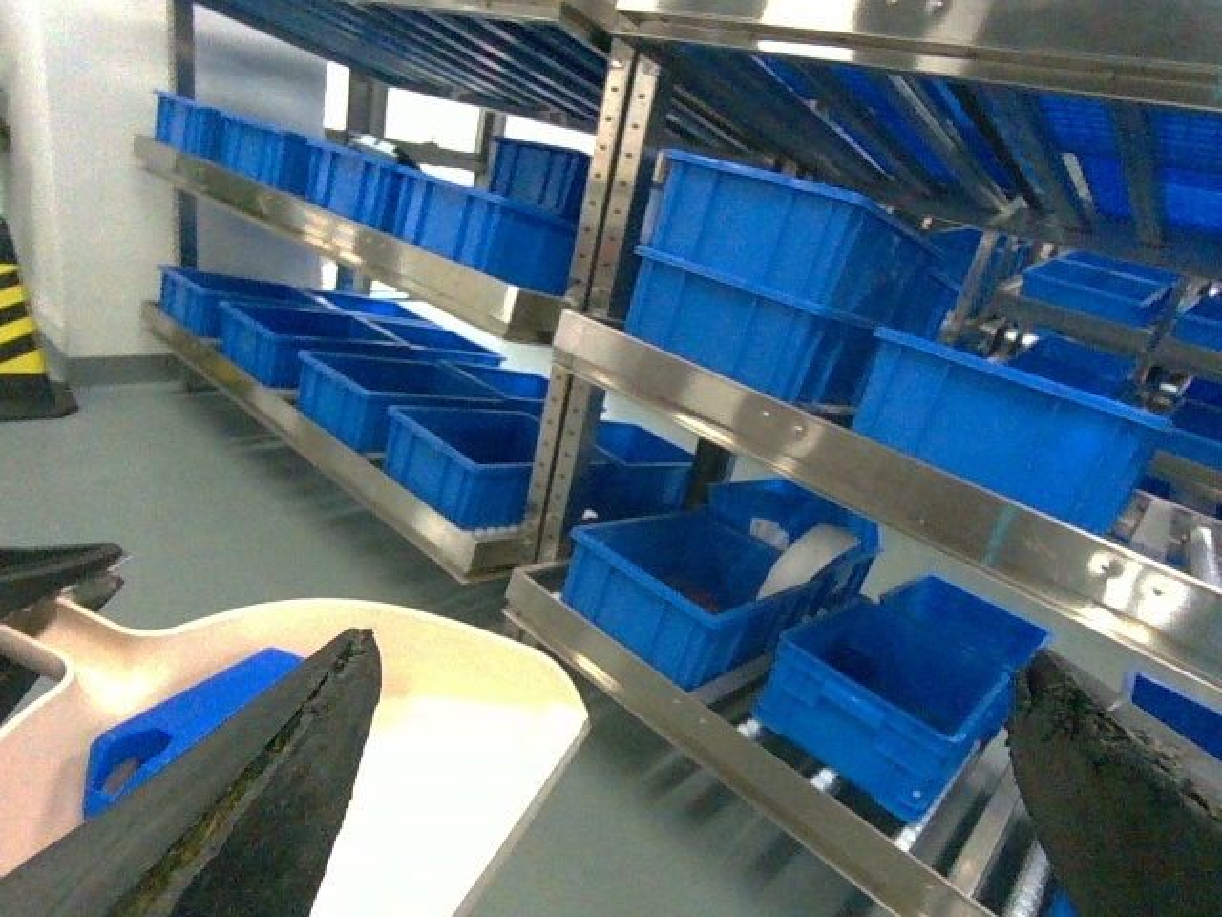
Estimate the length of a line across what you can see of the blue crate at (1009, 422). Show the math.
Physical span: about 15.4 cm
Opposite edges: (988, 488), (1026, 372)
Span in pixels = sqrt((1026 - 988)^2 + (488 - 372)^2) = 122 px
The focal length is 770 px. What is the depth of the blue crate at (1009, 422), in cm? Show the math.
Distance = focal length * physical span / span in pixels = 770 * 15.4 / 122 = 97.2 cm
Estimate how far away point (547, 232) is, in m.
1.564
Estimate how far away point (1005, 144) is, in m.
1.346
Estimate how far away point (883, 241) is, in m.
1.192
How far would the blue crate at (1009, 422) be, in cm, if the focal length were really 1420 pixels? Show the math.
Distance = focal length * physical span / span in pixels = 1420 * 15.4 / 122 = 179.2 cm
